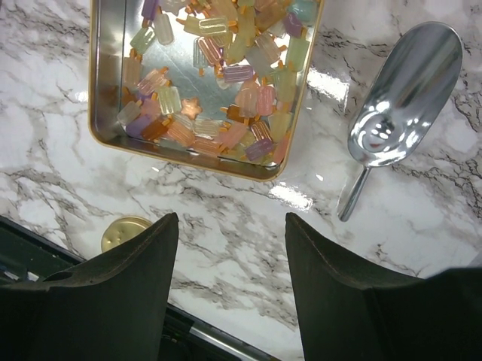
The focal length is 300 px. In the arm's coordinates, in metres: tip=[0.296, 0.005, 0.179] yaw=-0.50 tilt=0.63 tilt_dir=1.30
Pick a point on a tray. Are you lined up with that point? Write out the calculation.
Tray: at (116, 19)
Going straight down, the gripper lands at: (261, 163)
Error right in the image ≈ -0.134 m
Error up in the image ≈ 0.135 m
Image right, in the arm's axes = (cos(yaw), sin(yaw)) = (cos(-0.50), sin(-0.50)) = (0.878, -0.479)
Image up, in the arm's axes = (-sin(yaw), cos(yaw)) = (0.479, 0.878)
Move = error right × image right + error up × image up = -0.134 × (0.878, -0.479) + 0.135 × (0.479, 0.878) = (-0.053, 0.183) m
New position = tip + move = (0.296, 0.005) + (-0.053, 0.183) = (0.243, 0.188) m
Length of the move = √((-0.053)² + 0.183²) = 0.191 m
Lined up (within 0.02 m)? 0.191 ≥ 0.02, so no
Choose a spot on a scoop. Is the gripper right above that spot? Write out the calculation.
Scoop: at (414, 84)
Going straight down, the gripper lands at: (261, 163)
Error right in the image ≈ 0.117 m
Error up in the image ≈ 0.071 m
Image right, in the arm's axes = (cos(yaw), sin(yaw)) = (cos(-0.50), sin(-0.50)) = (0.878, -0.479)
Image up, in the arm's axes = (-sin(yaw), cos(yaw)) = (0.479, 0.878)
Move = error right × image right + error up × image up = 0.117 × (0.878, -0.479) + 0.071 × (0.479, 0.878) = (0.137, 0.006) m
New position = tip + move = (0.296, 0.005) + (0.137, 0.006) = (0.433, 0.011) m
Length of the move = √(0.137² + 0.006²) = 0.137 m
Lined up (within 0.02 m)? 0.137 ≥ 0.02, so no
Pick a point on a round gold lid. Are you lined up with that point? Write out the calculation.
Round gold lid: at (123, 229)
Going straight down, the gripper lands at: (261, 163)
Error right in the image ≈ -0.165 m
Error up in the image ≈ -0.084 m
Image right, in the arm's axes = (cos(yaw), sin(yaw)) = (cos(-0.50), sin(-0.50)) = (0.878, -0.479)
Image up, in the arm's axes = (-sin(yaw), cos(yaw)) = (0.479, 0.878)
Move = error right × image right + error up × image up = -0.165 × (0.878, -0.479) + (-0.084) × (0.479, 0.878) = (-0.185, 0.005) m
New position = tip + move = (0.296, 0.005) + (-0.185, 0.005) = (0.111, 0.010) m
Length of the move = √((-0.185)² + 0.005²) = 0.185 m
Lined up (within 0.02 m)? 0.185 ≥ 0.02, so no
